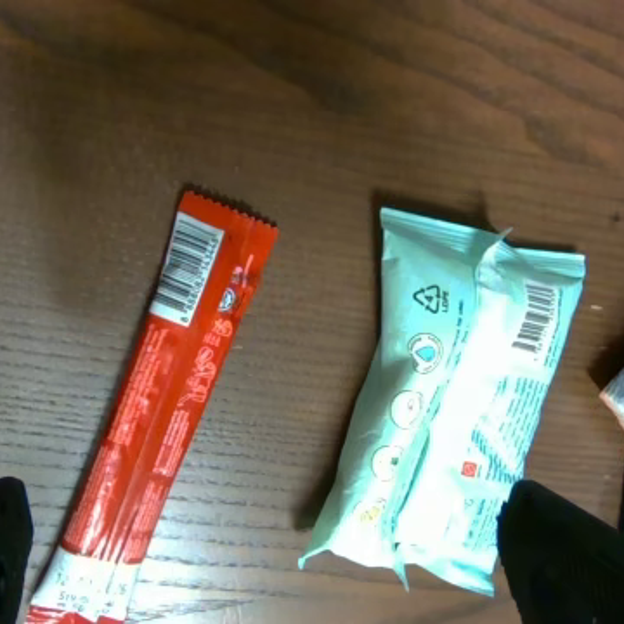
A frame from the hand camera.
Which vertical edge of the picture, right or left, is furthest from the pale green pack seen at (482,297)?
left
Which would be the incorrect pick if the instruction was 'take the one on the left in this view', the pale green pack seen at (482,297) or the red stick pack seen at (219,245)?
the pale green pack
